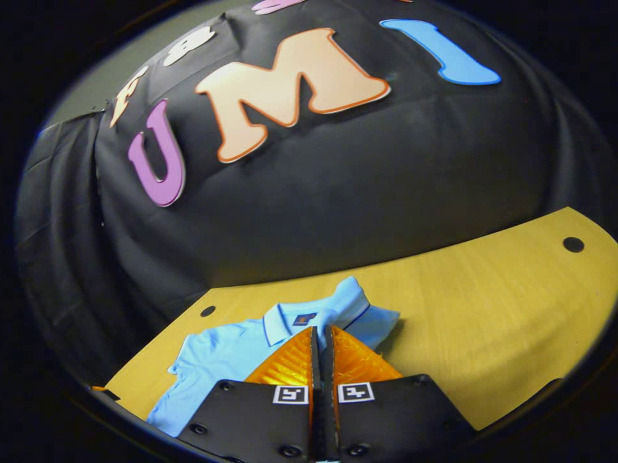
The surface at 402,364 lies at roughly 17.2 centimeters from the camera.
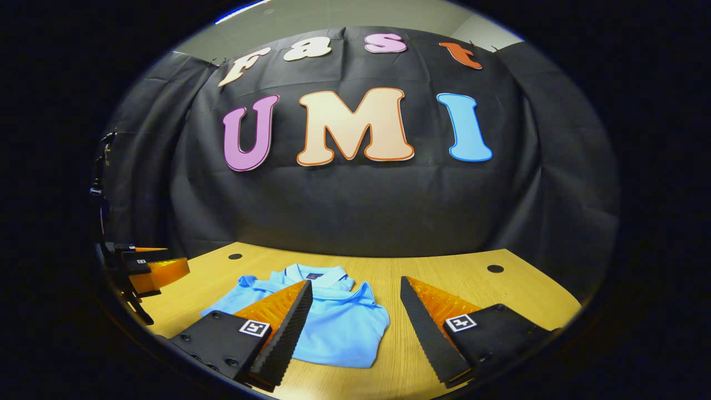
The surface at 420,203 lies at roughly 51.4 centimeters from the camera.
